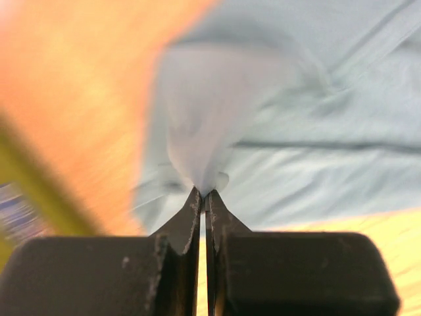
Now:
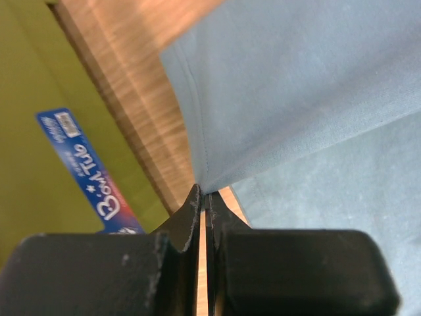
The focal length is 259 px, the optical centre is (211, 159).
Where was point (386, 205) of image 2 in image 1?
hidden
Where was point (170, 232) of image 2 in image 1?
on the gripper
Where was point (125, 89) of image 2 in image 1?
[41, 159]
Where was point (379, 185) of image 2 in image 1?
hidden
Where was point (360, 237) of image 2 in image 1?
on the gripper
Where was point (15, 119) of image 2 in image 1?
out of view
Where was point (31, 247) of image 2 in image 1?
on the gripper
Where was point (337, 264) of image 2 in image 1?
on the gripper
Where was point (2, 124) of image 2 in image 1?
out of view
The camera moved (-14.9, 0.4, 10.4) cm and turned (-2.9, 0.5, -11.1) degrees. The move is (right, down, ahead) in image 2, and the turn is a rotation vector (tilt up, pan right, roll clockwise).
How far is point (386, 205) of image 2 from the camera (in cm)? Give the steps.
In image 1: hidden, so can't triangulate
Depth ~ 19.6 cm
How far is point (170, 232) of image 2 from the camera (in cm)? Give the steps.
In image 1: it moves with the camera, so can't triangulate
Depth ~ 8.2 cm
